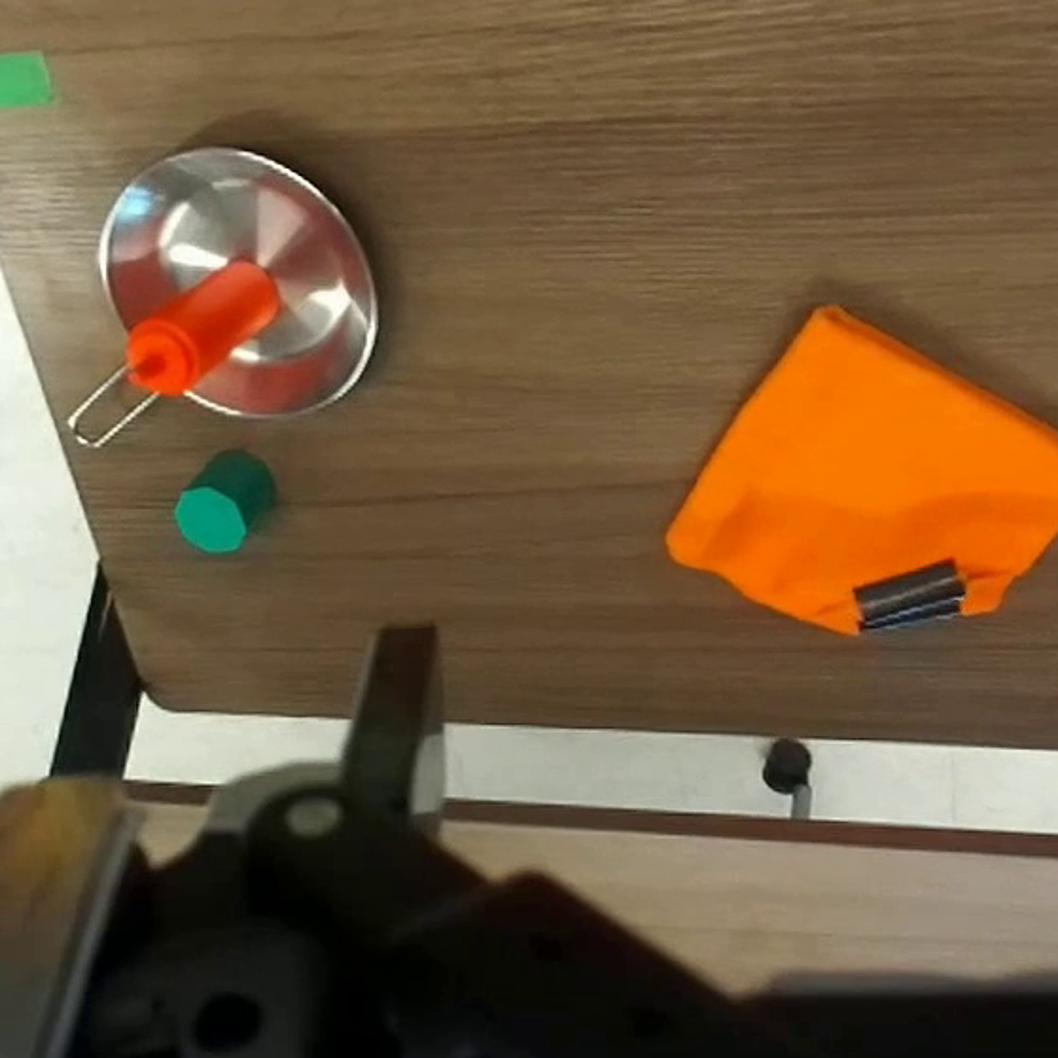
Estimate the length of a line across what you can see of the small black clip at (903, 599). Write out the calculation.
Actual span ≈ 4.9 cm
Opposite edges: (857, 609), (965, 586)
Span in the image = √((965 - 857)² + (609 - 586)²) = 110 px
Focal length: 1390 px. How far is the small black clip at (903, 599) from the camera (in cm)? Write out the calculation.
Depth = focal length · actual span / span in the image = 1390 · 4.9 / 110 = 61.9 cm
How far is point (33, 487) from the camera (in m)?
1.770
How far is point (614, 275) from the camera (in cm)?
64.0
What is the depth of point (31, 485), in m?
1.771
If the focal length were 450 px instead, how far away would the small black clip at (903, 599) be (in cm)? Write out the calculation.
Depth = focal length · actual span / span in the image = 450 · 4.9 / 110 = 20.0 cm
